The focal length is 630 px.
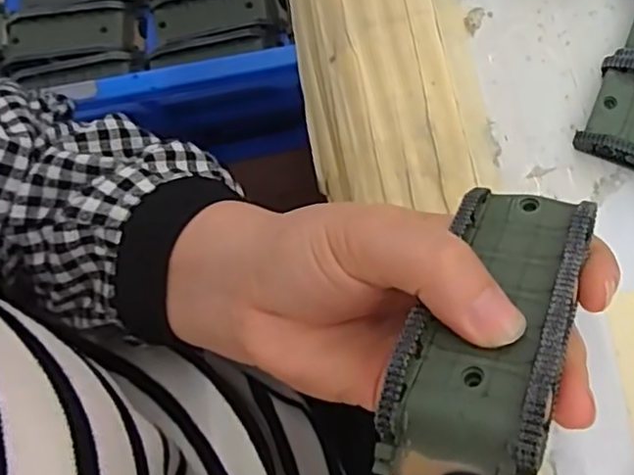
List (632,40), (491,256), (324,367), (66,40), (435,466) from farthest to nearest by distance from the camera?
(66,40) → (632,40) → (324,367) → (491,256) → (435,466)

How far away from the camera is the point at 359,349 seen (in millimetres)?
224

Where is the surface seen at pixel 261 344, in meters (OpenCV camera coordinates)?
(-0.016, 0.035, 0.227)

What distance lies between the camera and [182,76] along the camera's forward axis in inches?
16.92

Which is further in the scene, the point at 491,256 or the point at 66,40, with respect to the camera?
the point at 66,40

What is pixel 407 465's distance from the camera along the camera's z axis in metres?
0.169

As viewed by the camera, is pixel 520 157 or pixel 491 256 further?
pixel 520 157

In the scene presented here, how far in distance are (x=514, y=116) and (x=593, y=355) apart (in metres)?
0.106

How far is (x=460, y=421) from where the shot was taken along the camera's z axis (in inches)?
6.39

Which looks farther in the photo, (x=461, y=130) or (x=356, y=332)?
(x=461, y=130)

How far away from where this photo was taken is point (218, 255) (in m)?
0.243

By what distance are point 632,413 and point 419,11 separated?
0.637 ft

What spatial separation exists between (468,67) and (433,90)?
0.022 metres

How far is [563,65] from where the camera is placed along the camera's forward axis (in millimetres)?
265

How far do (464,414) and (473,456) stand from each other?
0.033ft

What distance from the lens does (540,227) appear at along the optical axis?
0.197m

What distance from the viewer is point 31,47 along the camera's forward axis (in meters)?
0.527

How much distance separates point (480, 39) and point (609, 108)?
68mm

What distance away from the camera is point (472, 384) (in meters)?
0.168

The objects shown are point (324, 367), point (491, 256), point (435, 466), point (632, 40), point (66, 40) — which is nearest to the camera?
point (435, 466)

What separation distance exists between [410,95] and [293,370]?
0.404ft

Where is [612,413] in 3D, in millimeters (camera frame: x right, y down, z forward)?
(113, 68, 231)

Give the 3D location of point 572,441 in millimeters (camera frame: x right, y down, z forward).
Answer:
(97, 78, 233)
